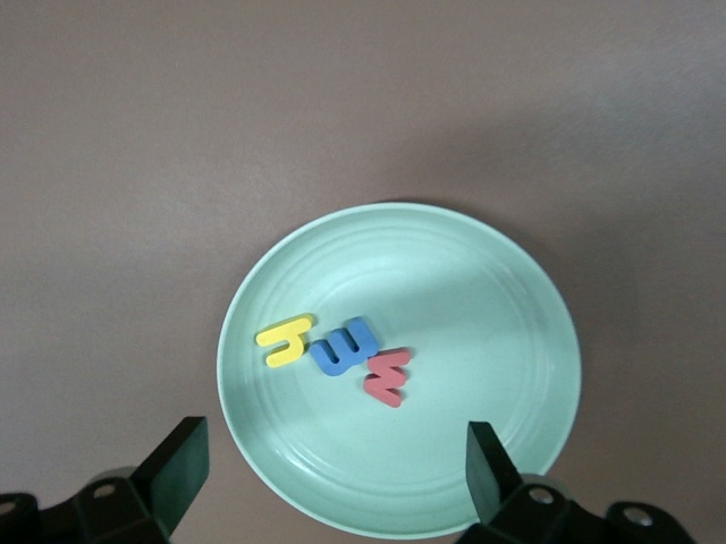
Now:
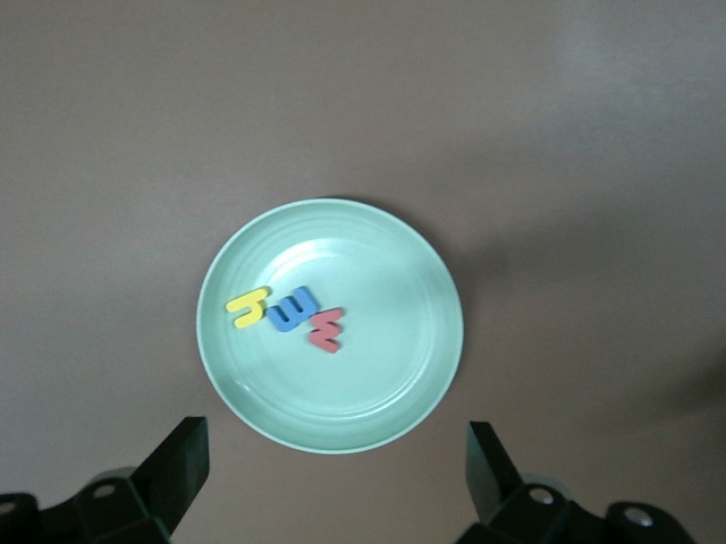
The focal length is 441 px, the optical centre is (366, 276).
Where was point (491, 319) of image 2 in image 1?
[610, 372]
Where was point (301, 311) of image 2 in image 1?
[356, 350]
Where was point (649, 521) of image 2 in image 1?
on the gripper
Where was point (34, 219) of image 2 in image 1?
[11, 209]
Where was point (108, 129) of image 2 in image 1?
[110, 94]
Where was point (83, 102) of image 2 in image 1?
[77, 55]
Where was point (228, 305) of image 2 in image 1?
[259, 337]
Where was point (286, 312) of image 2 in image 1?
[335, 350]
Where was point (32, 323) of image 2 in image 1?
[5, 342]
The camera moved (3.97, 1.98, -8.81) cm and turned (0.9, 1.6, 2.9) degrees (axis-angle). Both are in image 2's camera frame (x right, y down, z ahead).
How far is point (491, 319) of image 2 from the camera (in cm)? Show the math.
Match in image 1: (610, 372)
Lens distortion: small
Corrected for the turn = (610, 372) rotated by (-0.9, -1.6, -2.9) degrees = (600, 366)
Shift in x = 600 - 491 = 109 px
Pixels from centre = 600 - 366 = 234 px
Depth = (focal length × move right - pixels from centre × move ahead) / shift = (441 × 3.97 - 234 × (-8.81)) / 109 = (1750.77 - (-2061.54)) / 109 = 3812.31 / 109 = 35.0 cm
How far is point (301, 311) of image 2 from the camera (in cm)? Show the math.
Match in image 1: (356, 350)
Lens distortion: small
Corrected for the turn = (356, 350) rotated by (-0.9, -1.6, -2.9) degrees = (348, 358)
Shift in x = 348 - 301 = 47 px
Pixels from centre = 348 - 366 = -18 px
Depth = (focal length × move right - pixels from centre × move ahead) / shift = (441 × 3.97 - (-18) × (-8.81)) / 47 = (1750.77 - 158.58) / 47 = 1592.19 / 47 = 33.9 cm
